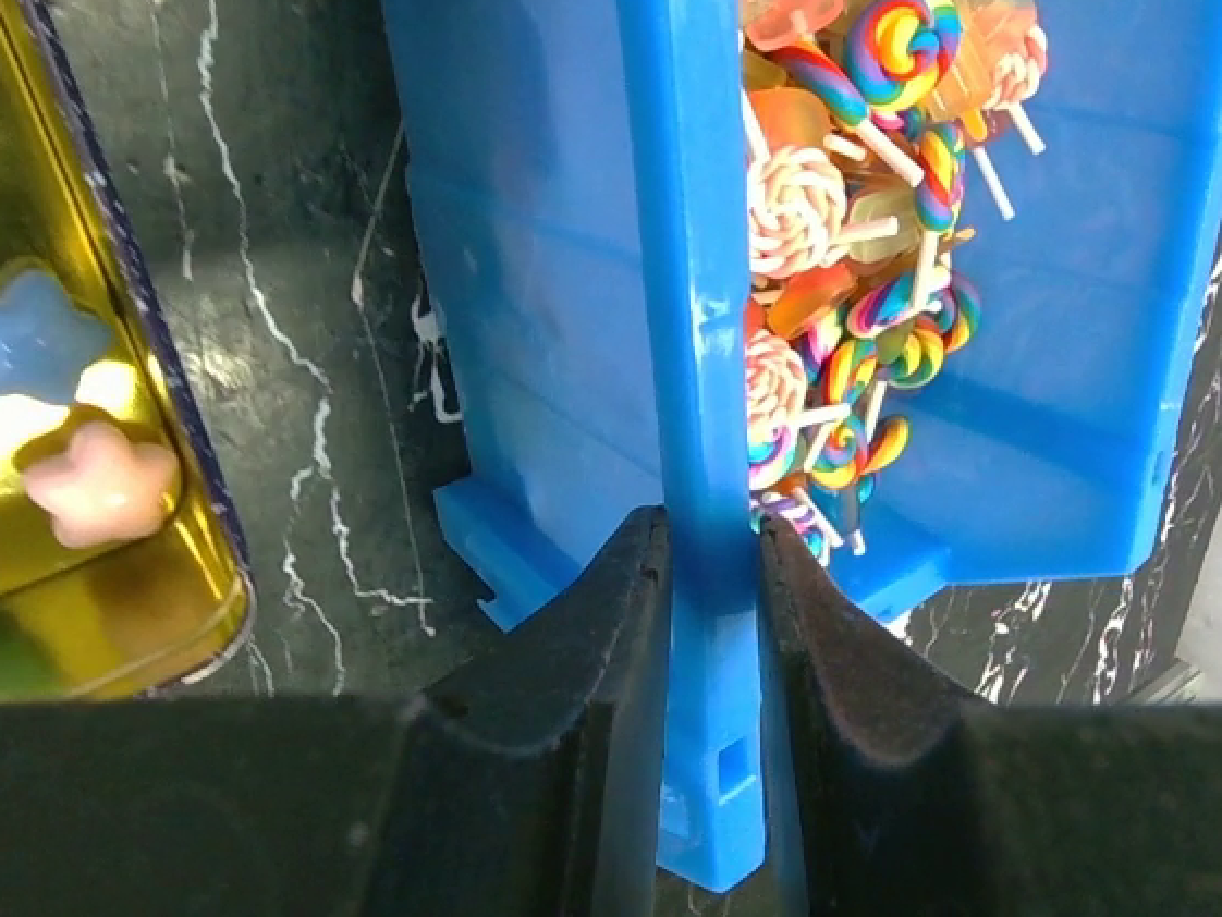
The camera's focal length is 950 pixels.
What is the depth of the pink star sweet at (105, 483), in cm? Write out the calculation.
Physical size ~ 2.2 cm
Edge pixels: (71, 440), (145, 534)
Size in the image = sqrt((145 - 71)**2 + (534 - 440)**2) = 120 px
Distance = focal length * physical size / size in the image = 950 * 2.2 / 120 = 17.4 cm
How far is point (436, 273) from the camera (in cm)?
20.1
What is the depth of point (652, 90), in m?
0.108
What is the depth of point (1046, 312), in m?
0.242
